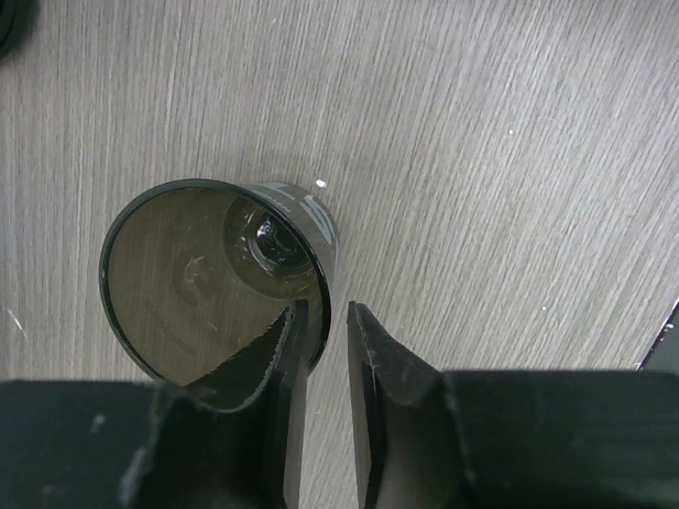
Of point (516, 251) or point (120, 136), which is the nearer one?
point (516, 251)

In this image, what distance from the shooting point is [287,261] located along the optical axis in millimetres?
236

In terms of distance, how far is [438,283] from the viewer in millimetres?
234

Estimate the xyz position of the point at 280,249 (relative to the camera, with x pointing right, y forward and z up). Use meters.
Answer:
(-0.032, 0.235, 0.003)

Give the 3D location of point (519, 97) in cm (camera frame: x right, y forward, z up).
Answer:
(8.4, 20.1, 7.3)

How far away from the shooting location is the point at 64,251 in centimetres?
27.2

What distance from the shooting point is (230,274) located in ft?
0.74

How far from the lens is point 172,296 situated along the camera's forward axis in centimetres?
18.2

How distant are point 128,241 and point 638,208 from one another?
22.6 centimetres

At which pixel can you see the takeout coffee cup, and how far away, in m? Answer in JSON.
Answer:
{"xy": [193, 288], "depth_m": 0.196}

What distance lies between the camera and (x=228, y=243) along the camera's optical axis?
22.4cm

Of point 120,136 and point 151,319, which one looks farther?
point 120,136

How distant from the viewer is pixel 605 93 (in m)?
0.20

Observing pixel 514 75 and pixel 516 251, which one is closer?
pixel 514 75

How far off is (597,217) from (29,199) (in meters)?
0.33

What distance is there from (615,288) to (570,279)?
22 millimetres

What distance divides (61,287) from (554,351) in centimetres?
30.5

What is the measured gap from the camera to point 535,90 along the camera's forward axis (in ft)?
0.65
